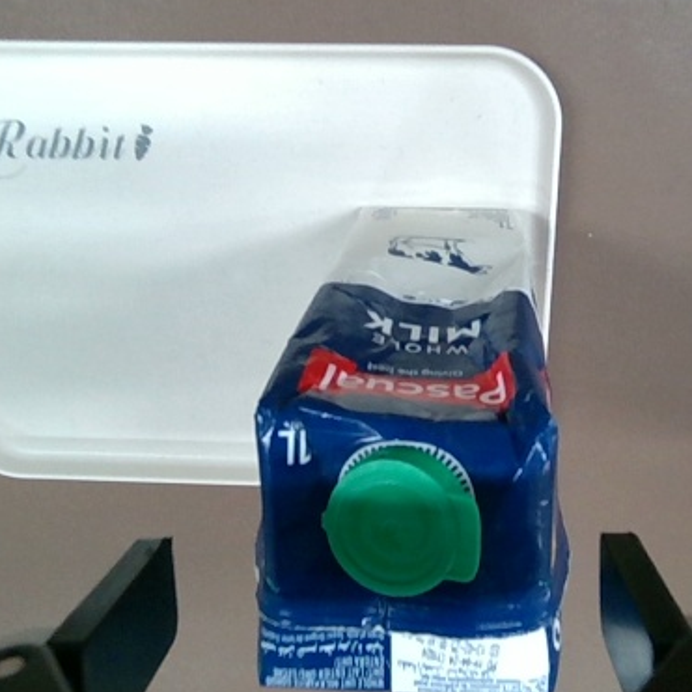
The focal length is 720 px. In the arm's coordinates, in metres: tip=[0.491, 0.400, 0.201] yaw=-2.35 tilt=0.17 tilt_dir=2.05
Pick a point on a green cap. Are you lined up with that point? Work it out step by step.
Green cap: at (403, 515)
Where the gripper would land: (388, 547)
Offset right in the image: about 0.004 m
Offset up in the image: about 0.011 m
Image right, in the arm's axes = (cos(yaw), sin(yaw)) = (cos(-2.35), sin(-2.35)) = (-0.703, -0.711)
Image up, in the arm's axes = (-sin(yaw), cos(yaw)) = (0.711, -0.703)
Move = offset right * image right + offset up * image up = 0.004 * (-0.703, -0.711) + 0.011 * (0.711, -0.703) = (0.005, -0.011) m
New position = tip + move = (0.491, 0.400) + (0.005, -0.011) = (0.496, 0.389) m
Distance to move = sqrt(0.005^2 + (-0.011)^2) = 0.012 m
Lined up (within 0.02 m)? 0.012 < 0.02, so yes
